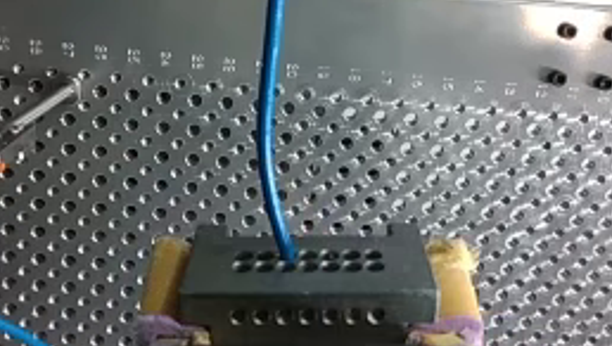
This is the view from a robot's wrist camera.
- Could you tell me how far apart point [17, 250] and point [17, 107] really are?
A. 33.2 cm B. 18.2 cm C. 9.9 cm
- C
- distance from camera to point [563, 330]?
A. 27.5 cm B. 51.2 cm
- B
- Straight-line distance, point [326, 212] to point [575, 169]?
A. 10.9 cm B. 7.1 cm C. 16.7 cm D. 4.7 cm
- C
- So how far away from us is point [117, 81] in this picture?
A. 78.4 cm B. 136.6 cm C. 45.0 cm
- C
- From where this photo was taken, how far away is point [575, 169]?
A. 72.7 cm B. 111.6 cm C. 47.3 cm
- C
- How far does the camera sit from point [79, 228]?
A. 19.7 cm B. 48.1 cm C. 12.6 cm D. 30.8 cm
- B
